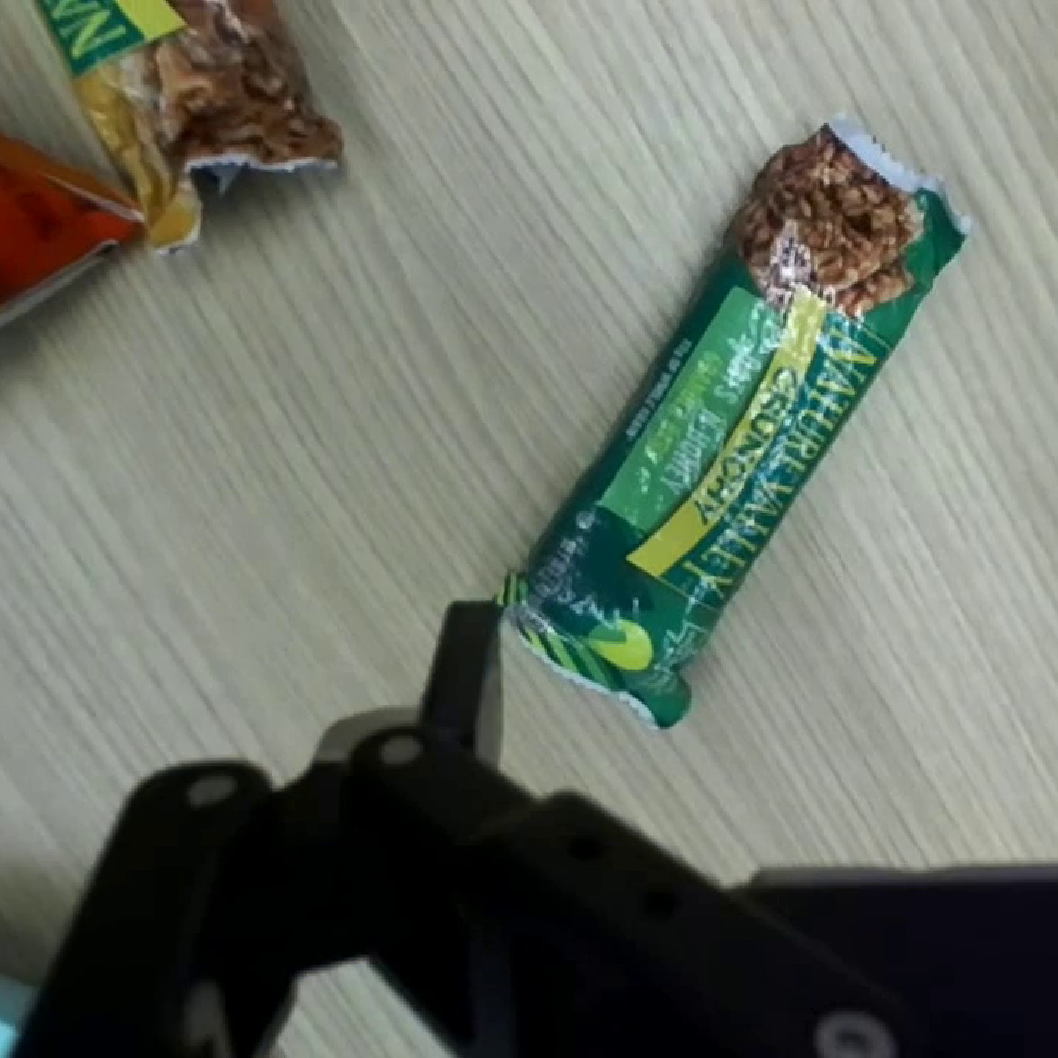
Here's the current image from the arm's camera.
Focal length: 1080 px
### need width of the green granola bar at [738, 425]
(a) 25mm
(b) 40mm
b

### Roughly how far is the green granola bar at [738, 425] from the orange-wrapped bar at [209, 90] in the actual scene?
(a) 121mm
(b) 398mm
(c) 220mm
a

### Where along the depth axis is the green granola bar at [738, 425], counting from the camera?
(a) 433mm
(b) 219mm
(c) 156mm
(d) 308mm
b

### Whats the length of the green granola bar at [738, 425]
(a) 125mm
(b) 64mm
(c) 32mm
a

